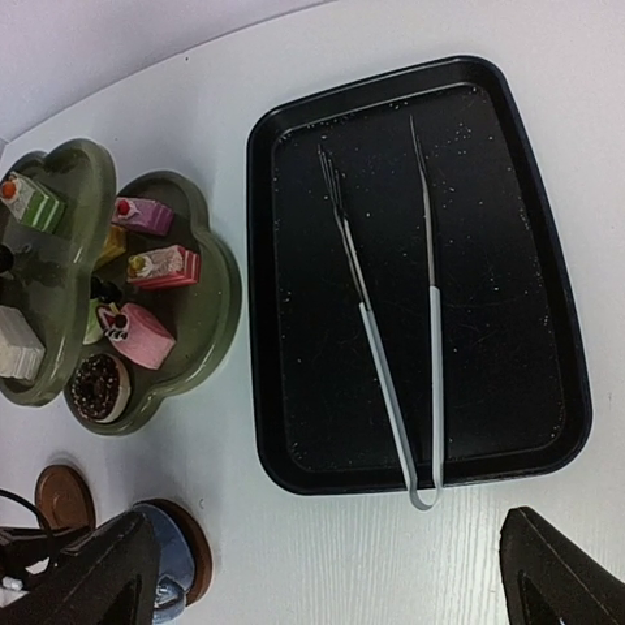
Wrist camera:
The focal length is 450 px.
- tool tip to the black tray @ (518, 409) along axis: 6.6 inches.
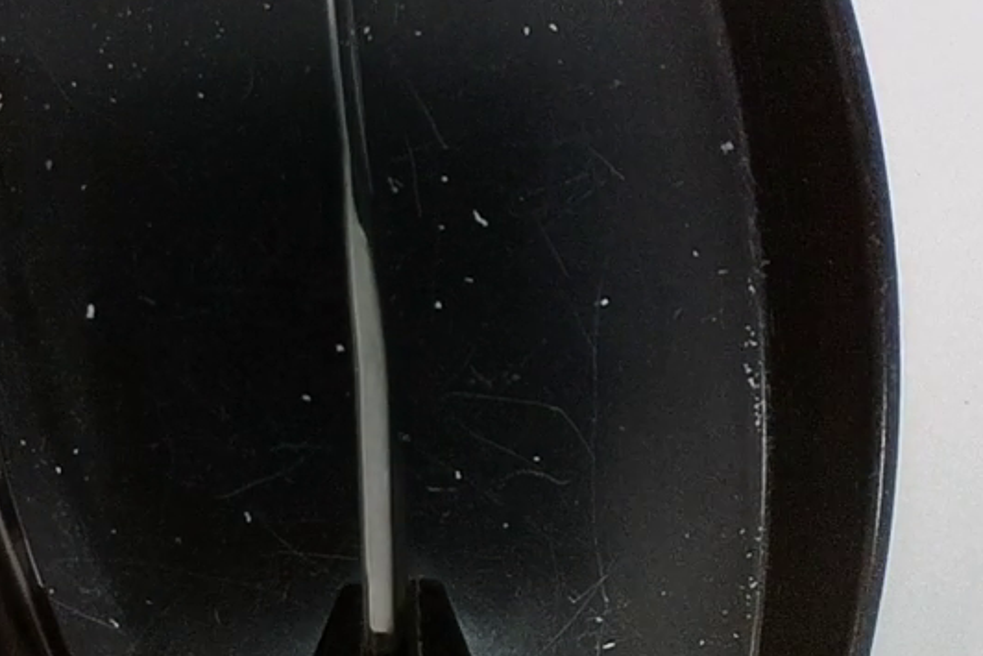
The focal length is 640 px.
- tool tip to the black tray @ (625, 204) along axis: 1.7 inches.
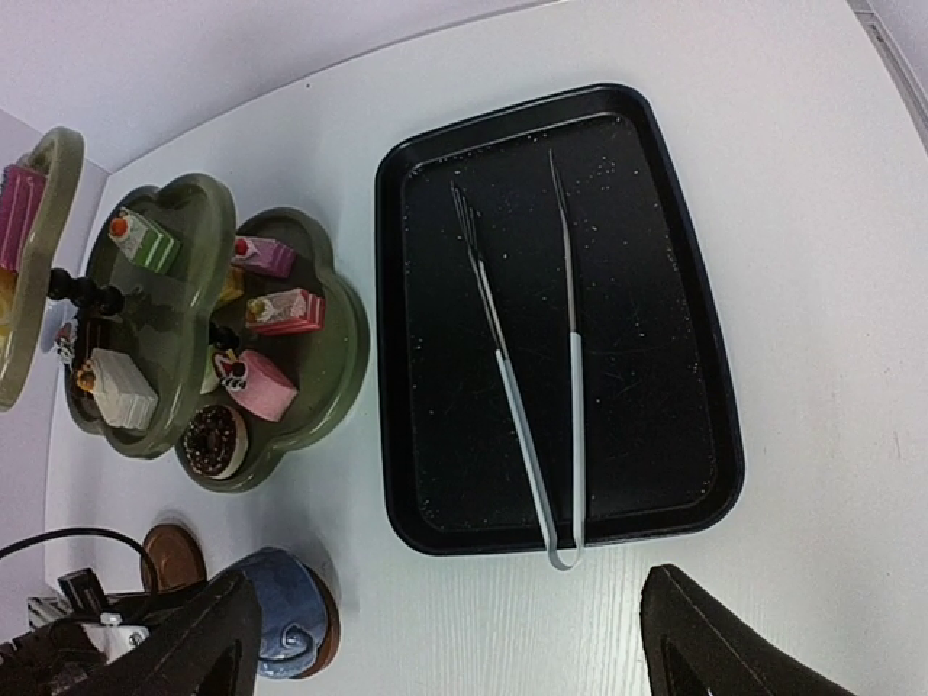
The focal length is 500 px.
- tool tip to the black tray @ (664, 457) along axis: 6.9 inches.
